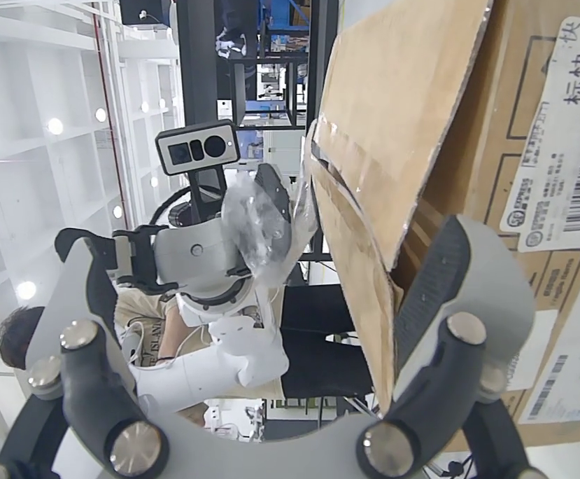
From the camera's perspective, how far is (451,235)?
3.80 inches

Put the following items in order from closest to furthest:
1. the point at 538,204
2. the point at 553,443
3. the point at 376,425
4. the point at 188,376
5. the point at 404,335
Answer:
the point at 376,425 → the point at 404,335 → the point at 538,204 → the point at 553,443 → the point at 188,376

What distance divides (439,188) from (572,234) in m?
0.058

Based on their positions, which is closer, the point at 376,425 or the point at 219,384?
the point at 376,425

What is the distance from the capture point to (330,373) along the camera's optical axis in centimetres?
91.1

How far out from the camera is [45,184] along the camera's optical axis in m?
4.591

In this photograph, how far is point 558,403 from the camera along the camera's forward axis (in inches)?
7.38

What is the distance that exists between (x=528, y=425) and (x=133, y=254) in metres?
0.253

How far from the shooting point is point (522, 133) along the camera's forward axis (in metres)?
0.121

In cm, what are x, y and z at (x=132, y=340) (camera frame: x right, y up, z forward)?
(-46.5, -30.2, 99.5)

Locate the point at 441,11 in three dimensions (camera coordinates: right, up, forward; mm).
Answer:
(64, 95, 132)

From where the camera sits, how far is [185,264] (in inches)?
9.33

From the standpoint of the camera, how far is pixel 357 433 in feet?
0.221

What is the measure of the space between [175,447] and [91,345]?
0.099 ft

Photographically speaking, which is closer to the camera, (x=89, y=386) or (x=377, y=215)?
(x=89, y=386)

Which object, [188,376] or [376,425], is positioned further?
[188,376]

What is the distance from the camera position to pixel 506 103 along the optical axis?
116 mm

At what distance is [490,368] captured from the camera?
3.15 inches

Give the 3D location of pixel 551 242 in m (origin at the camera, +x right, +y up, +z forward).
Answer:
(0.108, -0.003, 0.142)

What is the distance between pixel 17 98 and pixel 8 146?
684 millimetres

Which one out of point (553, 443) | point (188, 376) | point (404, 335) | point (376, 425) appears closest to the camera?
point (376, 425)

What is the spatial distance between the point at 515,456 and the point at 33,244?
5626mm
